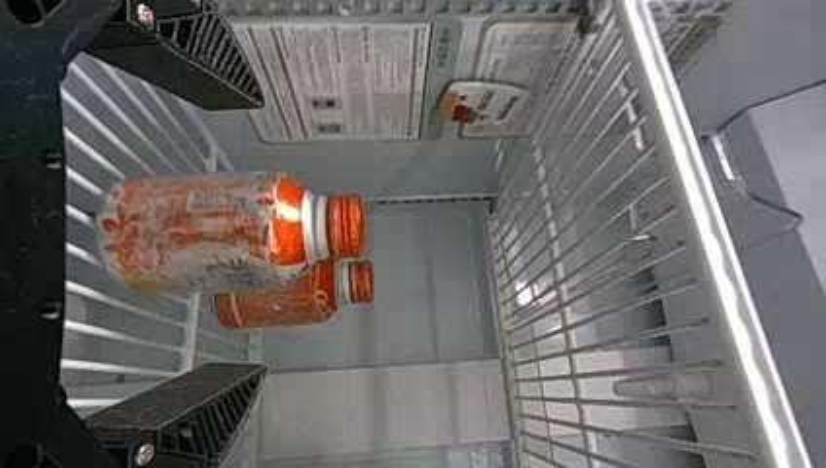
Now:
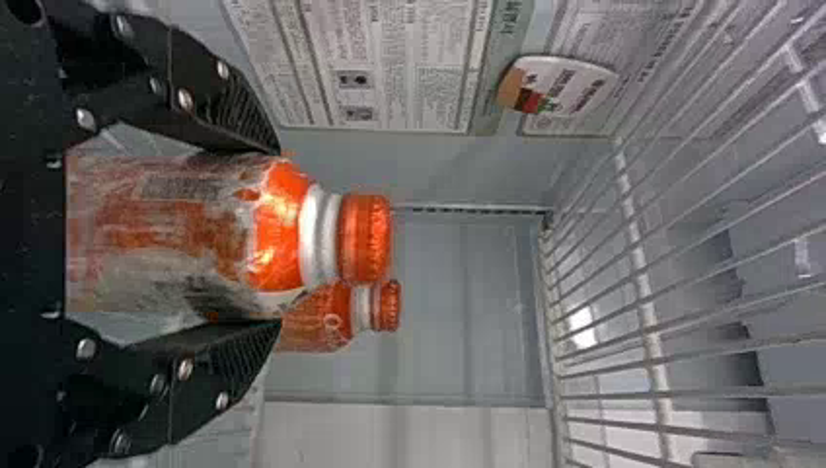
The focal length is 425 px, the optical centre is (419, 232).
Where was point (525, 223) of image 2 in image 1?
[474, 208]
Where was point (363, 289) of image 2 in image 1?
[343, 270]
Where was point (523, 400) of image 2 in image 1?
[481, 355]
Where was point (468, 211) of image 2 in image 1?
[426, 201]
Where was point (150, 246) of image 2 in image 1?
[202, 241]
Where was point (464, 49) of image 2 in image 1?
[409, 79]
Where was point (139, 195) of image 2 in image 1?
[191, 207]
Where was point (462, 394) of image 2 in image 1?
[431, 355]
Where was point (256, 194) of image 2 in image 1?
[271, 200]
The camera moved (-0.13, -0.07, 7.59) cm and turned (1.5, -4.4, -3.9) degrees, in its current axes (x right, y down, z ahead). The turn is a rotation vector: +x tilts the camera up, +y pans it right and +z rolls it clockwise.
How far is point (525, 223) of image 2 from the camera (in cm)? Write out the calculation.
Same point in image 1: (474, 208)
Lens distortion: small
Without the rotation = (474, 208) rotated by (-1.5, 4.4, 3.9) degrees = (509, 224)
Disparity in x = 509 - 525 = -16 px
Pixels from centre = 509 - 419 = 90 px
Depth = (focal length * move right - pixels from centre * move ahead) / disparity = (425 * (-0.13) - 90 * 7.59) / (-16) = (-55.25 - 683.1) / (-16) = -738.35 / (-16) = 46.1 cm
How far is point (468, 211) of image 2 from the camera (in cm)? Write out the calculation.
Same point in image 1: (426, 201)
Lens distortion: small
Without the rotation = (426, 201) rotated by (-1.5, 4.4, 3.9) degrees = (460, 214)
Disparity in x = 460 - 468 = -8 px, too small to triangulate
Depth by eye ~ 44.4 cm
